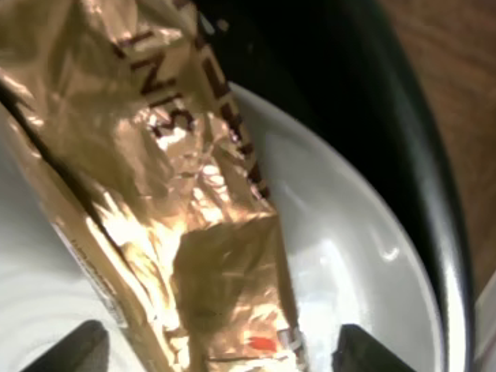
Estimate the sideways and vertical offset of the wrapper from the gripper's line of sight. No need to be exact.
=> 2 centimetres left, 4 centimetres up
